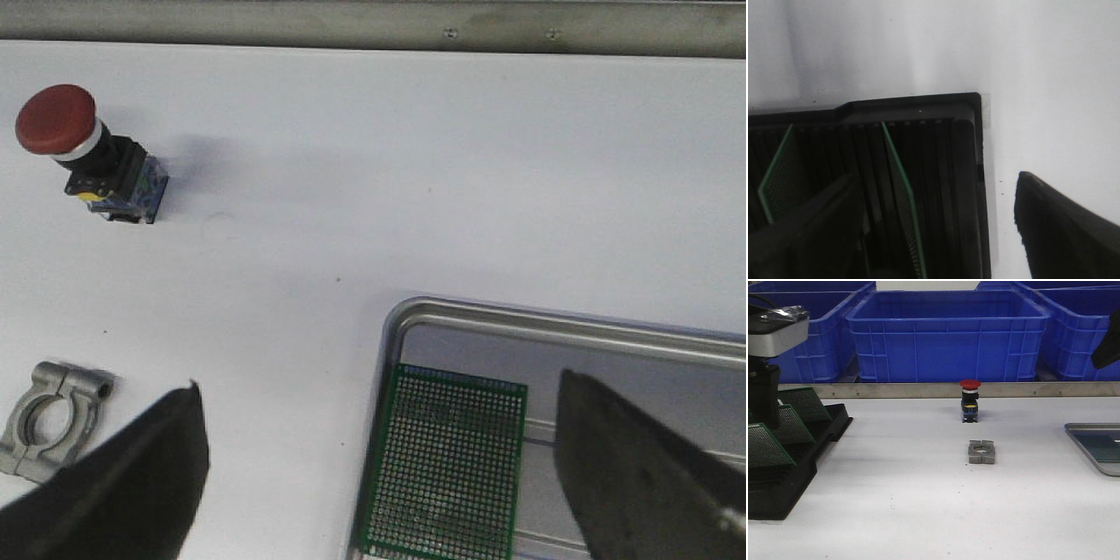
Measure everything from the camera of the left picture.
the green perforated circuit board at pixel <449, 461> position wrt fingertips (centimeters):
right 3.1, down 9.2, forward 10.1
the grey metal tray at pixel <559, 332> L/R:
right
gripper advance to level with the grey metal tray at pixel <559, 332> (centimeters):
13.3
